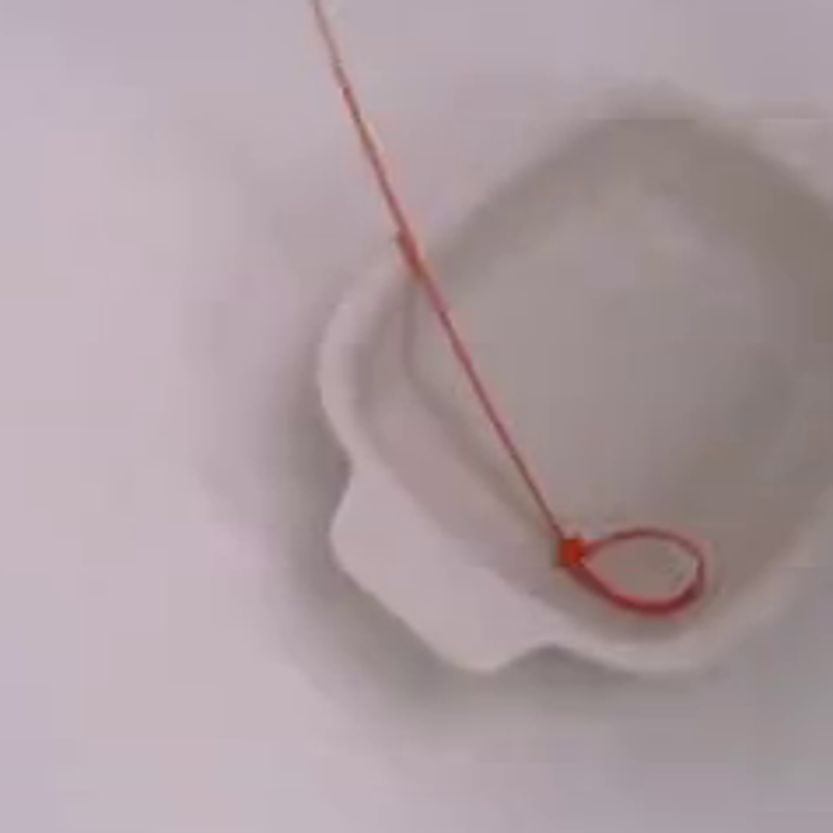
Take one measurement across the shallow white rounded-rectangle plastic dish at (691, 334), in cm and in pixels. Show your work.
Physical size: about 14.7 cm
Opposite edges: (424, 239), (796, 568)
Size in the image = sqrt((796 - 424)^2 + (568 - 239)^2) = 497 px
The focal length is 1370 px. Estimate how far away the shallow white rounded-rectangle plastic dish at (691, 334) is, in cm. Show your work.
Depth = focal length * physical size / size in the image = 1370 * 14.7 / 497 = 40.5 cm
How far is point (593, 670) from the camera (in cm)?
38.0
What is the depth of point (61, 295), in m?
0.401
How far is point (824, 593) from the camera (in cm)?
40.9
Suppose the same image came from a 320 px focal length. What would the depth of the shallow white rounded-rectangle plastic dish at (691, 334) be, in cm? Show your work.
Depth = focal length * physical size / size in the image = 320 * 14.7 / 497 = 9.5 cm
